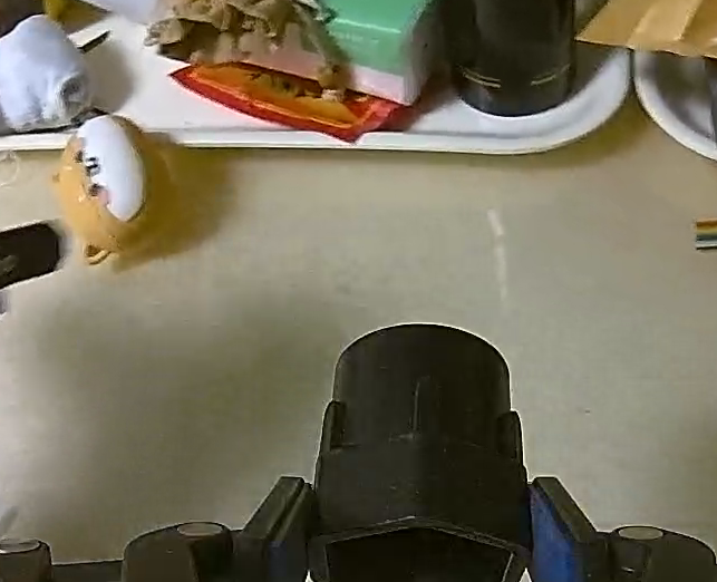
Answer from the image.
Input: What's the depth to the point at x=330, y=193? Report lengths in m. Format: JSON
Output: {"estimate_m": 0.393}
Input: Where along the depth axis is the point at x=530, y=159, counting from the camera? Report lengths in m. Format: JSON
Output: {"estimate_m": 0.383}
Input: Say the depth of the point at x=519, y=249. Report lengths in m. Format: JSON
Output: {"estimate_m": 0.354}
